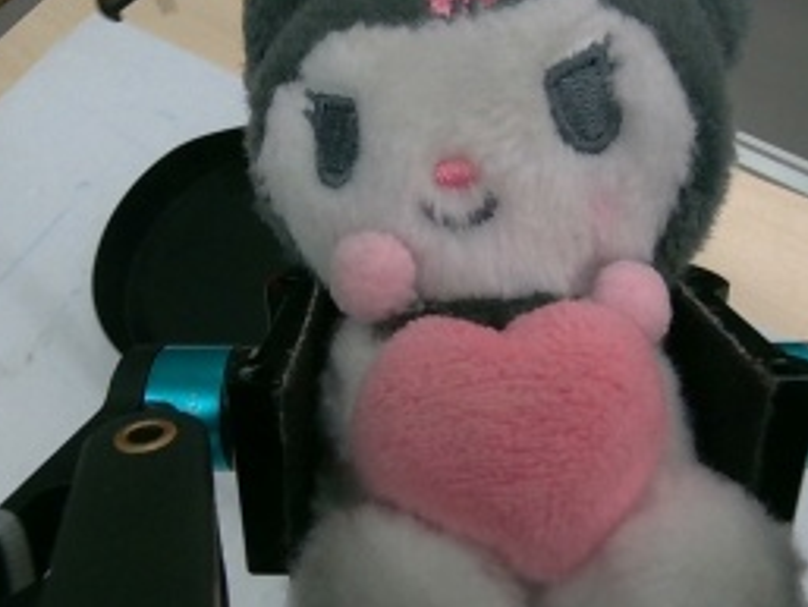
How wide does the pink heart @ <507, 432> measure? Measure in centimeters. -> 3.0 cm.
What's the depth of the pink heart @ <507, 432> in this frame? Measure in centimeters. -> 6.6 cm.
